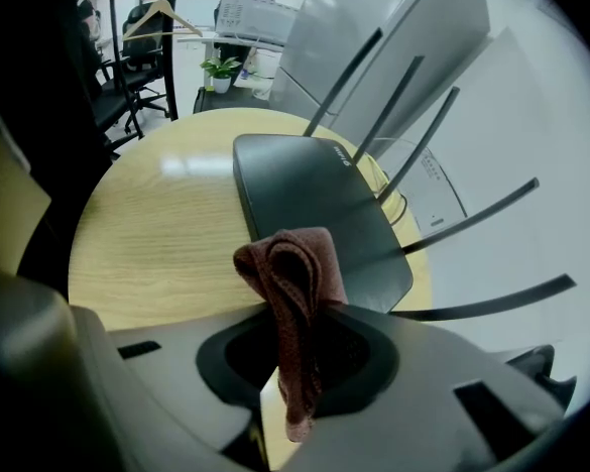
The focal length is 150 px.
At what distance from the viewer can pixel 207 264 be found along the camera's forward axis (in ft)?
0.48

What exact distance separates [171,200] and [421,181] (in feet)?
2.27

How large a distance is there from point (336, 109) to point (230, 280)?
1.888 feet

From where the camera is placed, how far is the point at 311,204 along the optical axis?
6.28 inches

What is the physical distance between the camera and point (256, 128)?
235 millimetres

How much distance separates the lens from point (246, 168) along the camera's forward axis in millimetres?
148

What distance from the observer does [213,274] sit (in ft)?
0.47

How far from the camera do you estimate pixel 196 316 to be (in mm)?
126

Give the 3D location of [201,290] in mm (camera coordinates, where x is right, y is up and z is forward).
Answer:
(-94, -56, 136)

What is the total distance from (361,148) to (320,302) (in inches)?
9.10

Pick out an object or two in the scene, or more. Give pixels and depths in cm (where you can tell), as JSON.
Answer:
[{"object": "folded reddish-brown cloth", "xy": [290, 273], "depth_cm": 9.6}, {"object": "black router", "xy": [310, 202], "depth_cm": 16.0}, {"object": "round wooden worktop", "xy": [147, 232]}]

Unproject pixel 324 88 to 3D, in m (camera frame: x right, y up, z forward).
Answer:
(0.097, 0.507, 0.380)

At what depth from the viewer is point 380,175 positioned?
0.30 meters

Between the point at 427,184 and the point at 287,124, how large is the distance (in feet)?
1.69

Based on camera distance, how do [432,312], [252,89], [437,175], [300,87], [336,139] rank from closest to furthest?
[432,312]
[336,139]
[437,175]
[300,87]
[252,89]

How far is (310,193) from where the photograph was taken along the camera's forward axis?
164 mm

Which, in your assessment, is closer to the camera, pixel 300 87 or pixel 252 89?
pixel 300 87

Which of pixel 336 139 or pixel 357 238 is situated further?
pixel 336 139
